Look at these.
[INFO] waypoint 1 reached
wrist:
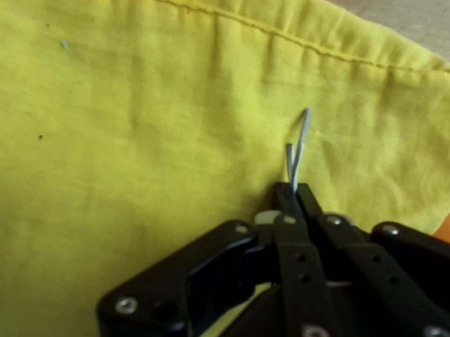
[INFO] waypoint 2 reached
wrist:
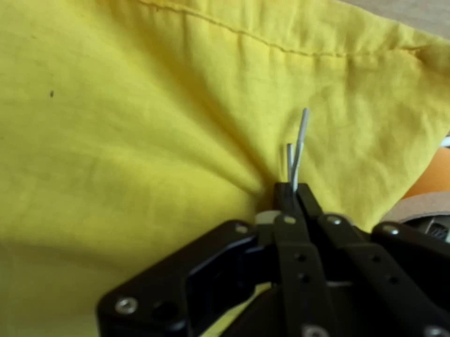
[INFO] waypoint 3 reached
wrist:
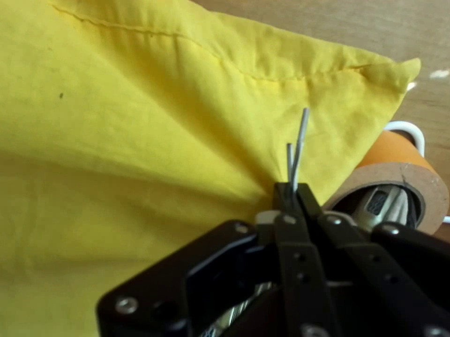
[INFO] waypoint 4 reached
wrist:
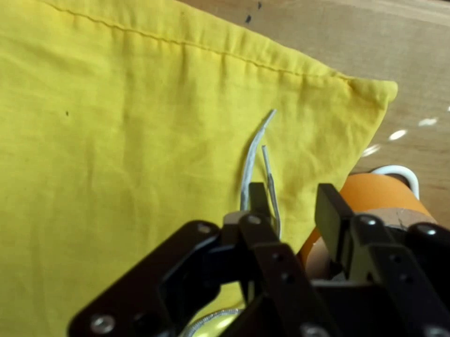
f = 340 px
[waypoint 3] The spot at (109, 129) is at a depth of 7 inches.
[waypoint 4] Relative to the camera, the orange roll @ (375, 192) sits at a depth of 11 inches.
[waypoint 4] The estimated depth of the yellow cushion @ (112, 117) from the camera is 9 inches.
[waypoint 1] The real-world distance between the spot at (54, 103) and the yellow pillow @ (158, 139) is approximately 2 inches.
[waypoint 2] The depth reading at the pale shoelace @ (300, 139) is 6 inches.
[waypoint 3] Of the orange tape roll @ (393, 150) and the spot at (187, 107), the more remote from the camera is the orange tape roll @ (393, 150).
